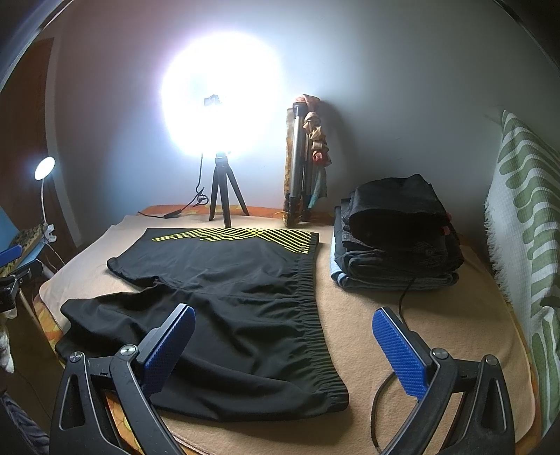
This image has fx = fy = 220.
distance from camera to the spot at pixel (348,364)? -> 22.9 cm
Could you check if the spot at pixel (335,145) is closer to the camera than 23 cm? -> No
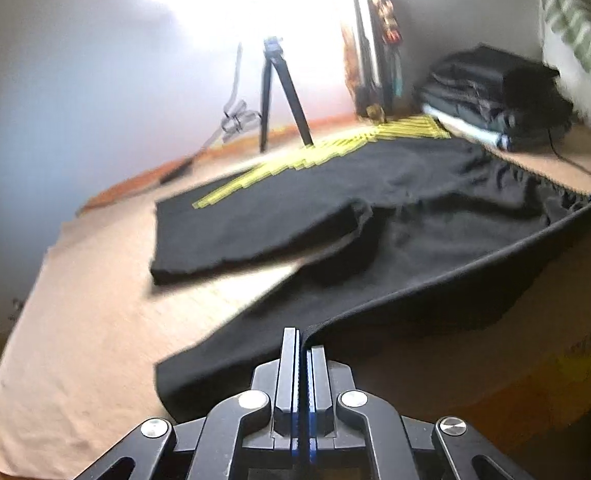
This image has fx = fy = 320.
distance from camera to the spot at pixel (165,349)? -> 22.9 cm
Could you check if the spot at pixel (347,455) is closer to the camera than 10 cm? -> Yes
